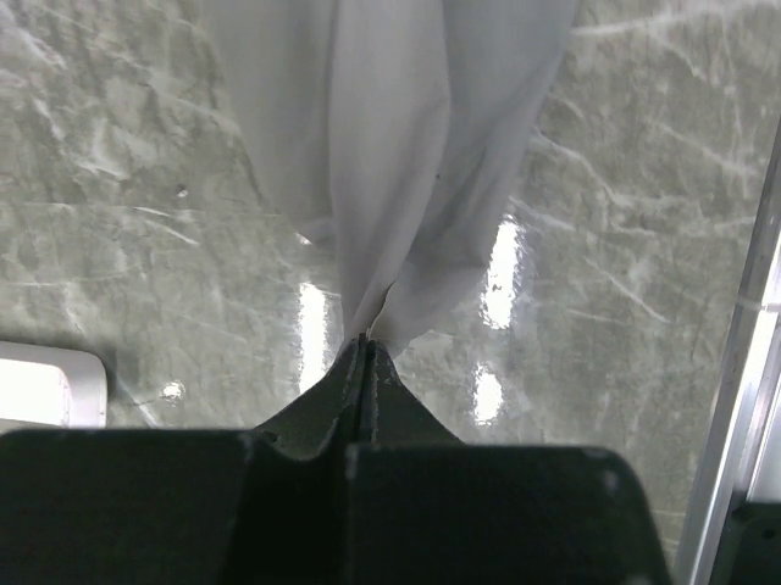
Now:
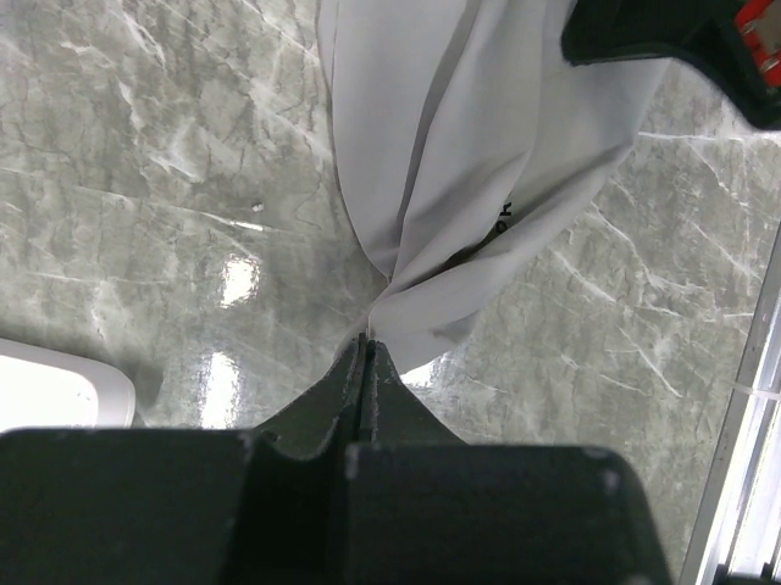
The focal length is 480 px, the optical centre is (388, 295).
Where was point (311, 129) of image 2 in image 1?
[215, 106]
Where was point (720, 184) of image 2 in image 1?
[694, 72]
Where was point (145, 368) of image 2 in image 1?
[122, 353]
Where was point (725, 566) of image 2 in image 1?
[742, 492]
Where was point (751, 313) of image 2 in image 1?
[751, 218]
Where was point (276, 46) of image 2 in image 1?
[163, 29]
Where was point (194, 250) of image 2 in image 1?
[136, 243]
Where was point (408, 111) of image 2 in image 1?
[302, 67]
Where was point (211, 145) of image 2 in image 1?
[128, 142]
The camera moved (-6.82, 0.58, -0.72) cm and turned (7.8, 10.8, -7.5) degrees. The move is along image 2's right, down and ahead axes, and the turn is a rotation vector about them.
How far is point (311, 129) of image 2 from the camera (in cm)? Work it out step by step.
Match in image 1: (215, 106)
Lens distortion: small
Without the rotation = (215, 106) rotated by (-7.8, -10.8, 7.5) degrees = (140, 138)
Disparity in x = 140 − 311 = -171 px
Pixels from centre = 140 − 388 = -248 px
Depth = (focal length × move right − pixels from centre × move ahead) ÷ disparity = (480 × (-6.82) − (-248) × (-0.72)) ÷ (-171) = (-3273.6 − 178.56) ÷ (-171) = -3452.16 ÷ (-171) = 20.2 cm
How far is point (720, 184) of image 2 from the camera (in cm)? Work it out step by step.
Match in image 1: (694, 72)
Lens distortion: small
Without the rotation = (694, 72) rotated by (-7.8, -10.8, 7.5) degrees = (588, 194)
Disparity in x = 588 − 720 = -132 px
Pixels from centre = 588 − 388 = 200 px
Depth = (focal length × move right − pixels from centre × move ahead) ÷ disparity = (480 × (-6.82) − 200 × (-0.72)) ÷ (-132) = (-3273.6 − (-144)) ÷ (-132) = -3129.6 ÷ (-132) = 23.7 cm
